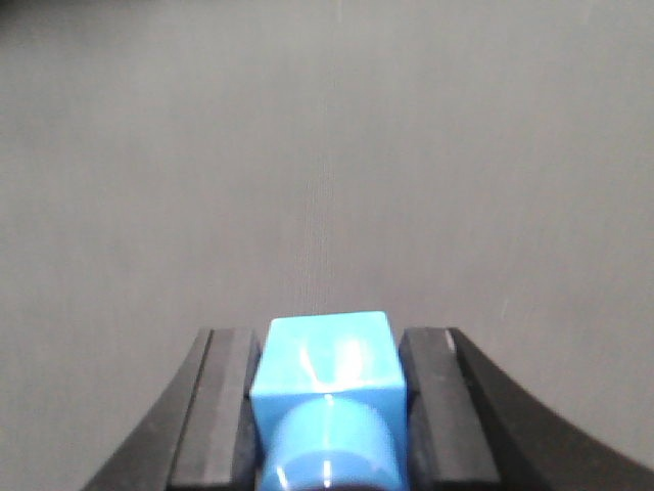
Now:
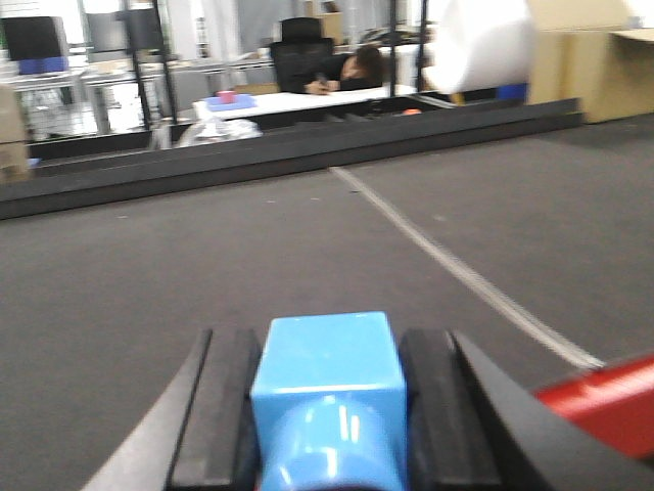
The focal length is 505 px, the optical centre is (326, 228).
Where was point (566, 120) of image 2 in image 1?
out of view
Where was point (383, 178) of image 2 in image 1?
out of view
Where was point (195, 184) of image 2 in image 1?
out of view
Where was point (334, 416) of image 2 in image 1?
moved
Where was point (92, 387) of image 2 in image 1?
[46, 304]
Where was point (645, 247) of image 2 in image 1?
out of view
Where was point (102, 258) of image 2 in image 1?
[72, 93]
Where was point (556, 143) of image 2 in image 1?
out of view
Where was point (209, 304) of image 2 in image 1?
[210, 177]
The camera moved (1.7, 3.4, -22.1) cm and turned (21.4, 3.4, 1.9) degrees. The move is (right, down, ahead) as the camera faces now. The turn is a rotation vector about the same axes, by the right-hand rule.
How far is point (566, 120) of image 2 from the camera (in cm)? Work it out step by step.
In image 1: out of view, so can't triangulate
Depth ≈ 142.5 cm
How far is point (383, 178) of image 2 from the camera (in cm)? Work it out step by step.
In image 1: out of view, so can't triangulate
Depth ≈ 113.3 cm
